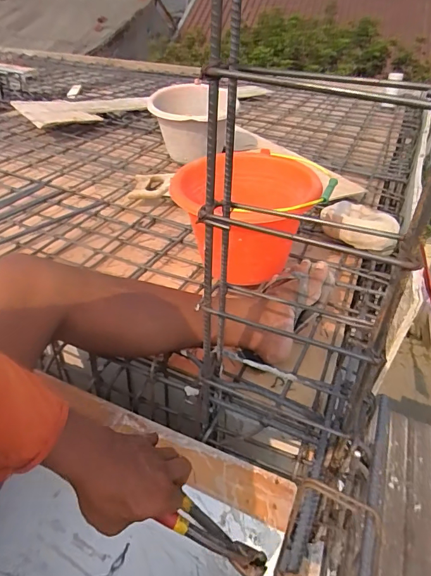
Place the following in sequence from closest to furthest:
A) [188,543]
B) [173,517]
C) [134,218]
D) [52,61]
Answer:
1. [173,517]
2. [188,543]
3. [134,218]
4. [52,61]

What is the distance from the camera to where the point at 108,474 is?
0.355 meters

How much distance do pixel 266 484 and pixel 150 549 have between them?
0.151m

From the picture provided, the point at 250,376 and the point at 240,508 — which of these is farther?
the point at 250,376

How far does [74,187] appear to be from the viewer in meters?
1.147

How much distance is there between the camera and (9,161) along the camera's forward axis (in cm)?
120.2

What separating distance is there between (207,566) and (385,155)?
1.465 metres

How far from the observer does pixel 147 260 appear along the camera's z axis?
2.955ft

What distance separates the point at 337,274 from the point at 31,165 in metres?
0.958

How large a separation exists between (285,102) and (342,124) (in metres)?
0.487

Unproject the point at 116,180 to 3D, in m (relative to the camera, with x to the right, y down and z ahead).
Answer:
(-0.293, -0.322, 1.163)

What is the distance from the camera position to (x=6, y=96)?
171.2 cm

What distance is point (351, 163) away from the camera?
4.502 feet

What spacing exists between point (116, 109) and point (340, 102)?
4.040 feet

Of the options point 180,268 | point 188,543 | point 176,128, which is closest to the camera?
point 188,543

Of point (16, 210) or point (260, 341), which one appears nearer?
point (260, 341)

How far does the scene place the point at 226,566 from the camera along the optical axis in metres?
0.451

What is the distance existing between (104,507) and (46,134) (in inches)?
52.79

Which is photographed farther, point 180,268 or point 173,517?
point 180,268

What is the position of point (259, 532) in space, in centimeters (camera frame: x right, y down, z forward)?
(5.1, 27.8, 47.8)

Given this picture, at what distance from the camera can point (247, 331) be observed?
606mm

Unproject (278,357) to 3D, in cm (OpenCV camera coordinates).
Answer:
(10.0, 10.7, 63.1)

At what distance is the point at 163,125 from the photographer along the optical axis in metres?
1.118
